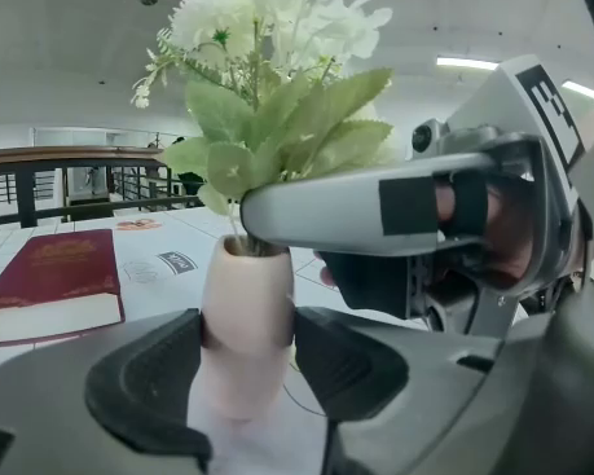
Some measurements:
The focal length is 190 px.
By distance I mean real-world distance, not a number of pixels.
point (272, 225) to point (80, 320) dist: 21 cm
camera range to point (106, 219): 40 cm
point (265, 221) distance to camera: 7 cm
